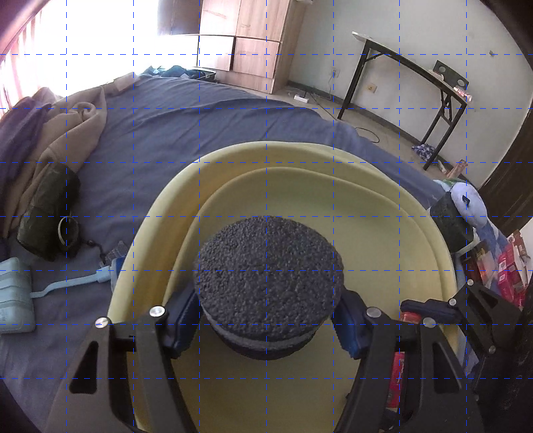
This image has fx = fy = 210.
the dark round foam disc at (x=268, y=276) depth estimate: 7.4 centimeters
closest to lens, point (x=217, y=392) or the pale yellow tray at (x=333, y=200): point (x=217, y=392)
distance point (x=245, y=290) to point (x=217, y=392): 9.3 centimeters
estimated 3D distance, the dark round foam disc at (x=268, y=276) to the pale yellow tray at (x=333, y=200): 12.6 centimeters
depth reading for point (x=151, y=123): 24.7 centimeters
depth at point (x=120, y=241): 16.0 centimeters
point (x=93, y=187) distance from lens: 18.1 centimeters
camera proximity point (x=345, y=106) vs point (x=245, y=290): point (x=245, y=290)
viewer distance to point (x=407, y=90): 131.6 centimeters
